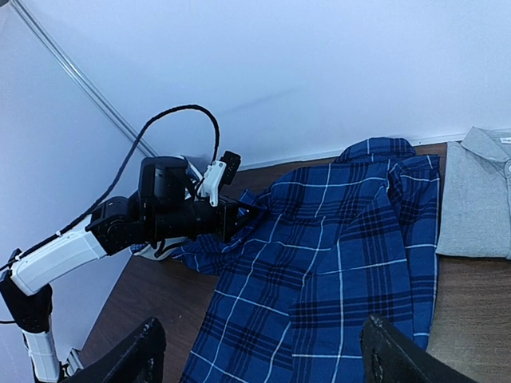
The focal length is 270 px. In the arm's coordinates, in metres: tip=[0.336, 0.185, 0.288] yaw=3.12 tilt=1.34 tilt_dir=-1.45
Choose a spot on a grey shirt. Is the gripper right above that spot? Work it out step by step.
Grey shirt: pixel (476, 223)
Going straight down, the gripper lands: below the picture
Gap right in the picture: about 0.183 m
Gap up in the picture: about 0.149 m
Picture right, in the arm's axes = (cos(yaw), sin(yaw)) = (cos(3.12), sin(3.12)) = (-1.000, 0.022)
Picture up, in the arm's axes = (-sin(yaw), cos(yaw)) = (-0.022, -1.000)
Move = gap right * picture right + gap up * picture up = 0.183 * (-1.000, 0.022) + 0.149 * (-0.022, -1.000) = (-0.186, -0.145) m
Goal = tip + move = (0.336, 0.185) + (-0.186, -0.145) = (0.150, 0.040) m
Distance to move = sqrt((-0.186)^2 + (-0.145)^2) = 0.236 m
Lined up (within 0.02 m)? 0.236 >= 0.02, so no
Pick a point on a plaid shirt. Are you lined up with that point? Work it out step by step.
Plaid shirt: pixel (338, 251)
Going straight down, the gripper lands: below the picture
Gap right in the picture: about -0.014 m
Gap up in the picture: about 0.198 m
Picture right, in the arm's axes = (cos(yaw), sin(yaw)) = (cos(3.12), sin(3.12)) = (-1.000, 0.022)
Picture up, in the arm's axes = (-sin(yaw), cos(yaw)) = (-0.022, -1.000)
Move = gap right * picture right + gap up * picture up = -0.014 * (-1.000, 0.022) + 0.198 * (-0.022, -1.000) = (0.010, -0.198) m
Goal = tip + move = (0.336, 0.185) + (0.010, -0.198) = (0.346, -0.013) m
Distance to move = sqrt(0.010^2 + (-0.198)^2) = 0.198 m
Lined up (within 0.02 m)? 0.198 >= 0.02, so no
